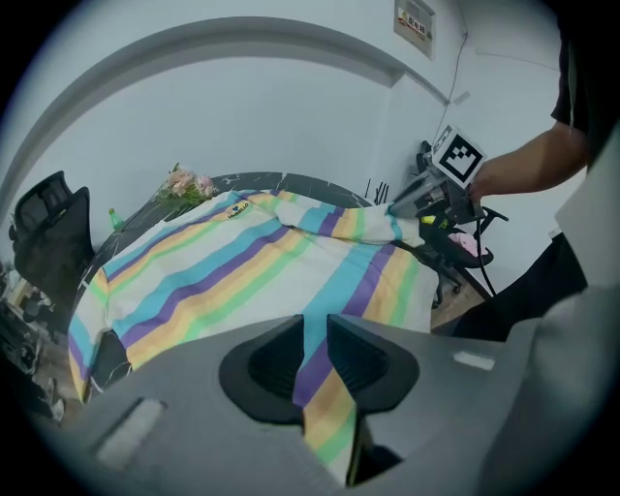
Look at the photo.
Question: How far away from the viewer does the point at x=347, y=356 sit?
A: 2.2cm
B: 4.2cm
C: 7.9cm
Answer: C

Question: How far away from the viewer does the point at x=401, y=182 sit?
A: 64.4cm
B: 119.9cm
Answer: B

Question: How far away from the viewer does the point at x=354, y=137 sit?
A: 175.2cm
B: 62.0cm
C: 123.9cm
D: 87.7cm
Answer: D

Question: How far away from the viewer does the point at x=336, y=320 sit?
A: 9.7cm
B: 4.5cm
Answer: A

